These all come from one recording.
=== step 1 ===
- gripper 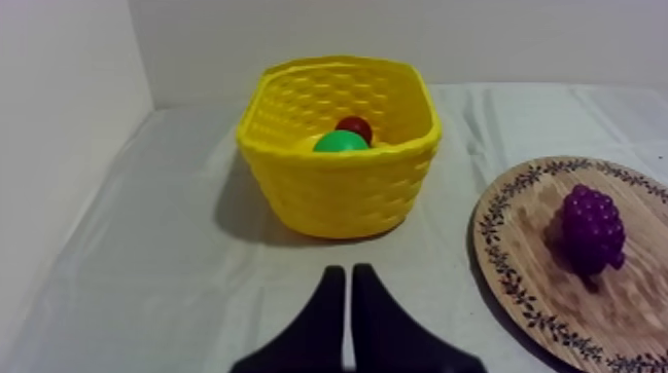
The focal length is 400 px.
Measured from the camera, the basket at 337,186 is 35.4 cm away.
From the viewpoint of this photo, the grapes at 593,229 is 29.8 cm away.
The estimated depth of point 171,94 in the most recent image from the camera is 71.6 cm.
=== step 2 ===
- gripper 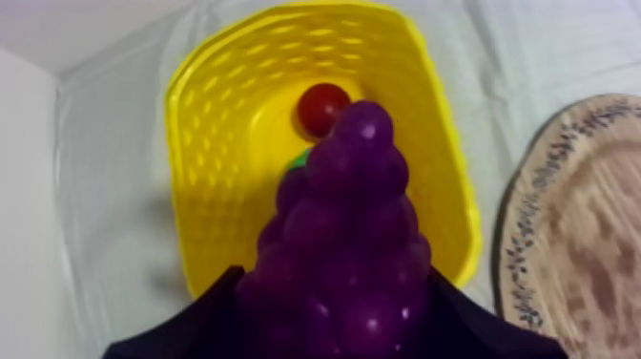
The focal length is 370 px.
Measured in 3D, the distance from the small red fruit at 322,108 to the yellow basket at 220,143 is 9.7 cm.
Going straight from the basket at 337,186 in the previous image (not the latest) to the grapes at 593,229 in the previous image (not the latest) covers 23.6 cm.
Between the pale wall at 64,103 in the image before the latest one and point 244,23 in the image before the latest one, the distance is 33.3 cm.
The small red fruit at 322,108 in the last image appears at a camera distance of 31.0 cm.
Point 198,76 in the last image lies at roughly 27.9 cm from the camera.
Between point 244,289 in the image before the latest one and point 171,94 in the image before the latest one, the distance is 50.9 cm.
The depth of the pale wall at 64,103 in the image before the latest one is 44.9 cm.
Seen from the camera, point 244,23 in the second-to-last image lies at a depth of 63.8 cm.
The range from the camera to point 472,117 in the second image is 32.6 cm.
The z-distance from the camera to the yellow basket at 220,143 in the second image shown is 32.3 cm.
